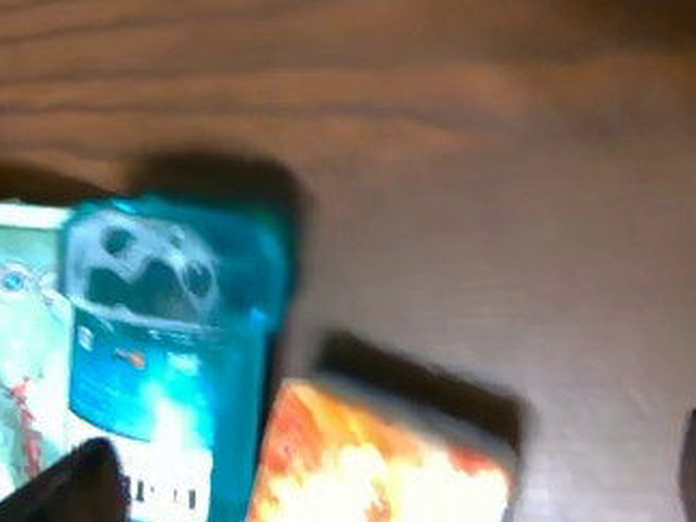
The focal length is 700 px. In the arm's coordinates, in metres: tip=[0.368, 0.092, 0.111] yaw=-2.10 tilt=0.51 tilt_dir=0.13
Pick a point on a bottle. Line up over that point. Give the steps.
Bottle: at (168, 394)
Going straight down, the gripper lands at: (515, 338)
Error right in the image ~ -0.093 m
Error up in the image ~ -0.015 m
Image right, in the arm's axes = (cos(yaw), sin(yaw)) = (cos(-2.10), sin(-2.10)) = (-0.505, -0.863)
Image up, in the arm's axes = (-sin(yaw), cos(yaw)) = (0.863, -0.505)
Move = error right * image right + error up * image up = -0.093 * (-0.505, -0.863) + (-0.015) * (0.863, -0.505) = (0.034, 0.088) m
New position = tip + move = (0.368, 0.092) + (0.034, 0.088) = (0.402, 0.180) m
Length of the move = sqrt(0.034**2 + 0.088**2) = 0.094 m
Lined up before the move (within 0.02 m)? 0.094 >= 0.02, so no
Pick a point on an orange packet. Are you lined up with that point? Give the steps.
Orange packet: at (381, 480)
Going straight down, the gripper lands at: (515, 338)
Error right in the image ~ -0.031 m
Error up in the image ~ -0.036 m
Image right, in the arm's axes = (cos(yaw), sin(yaw)) = (cos(-2.10), sin(-2.10)) = (-0.505, -0.863)
Image up, in the arm's axes = (-sin(yaw), cos(yaw)) = (0.863, -0.505)
Move = error right * image right + error up * image up = -0.031 * (-0.505, -0.863) + (-0.036) * (0.863, -0.505) = (-0.015, 0.045) m
New position = tip + move = (0.368, 0.092) + (-0.015, 0.045) = (0.353, 0.137) m
Length of the move = sqrt((-0.015)**2 + 0.045**2) = 0.047 m
Lined up (within 0.02 m)? 0.047 >= 0.02, so no
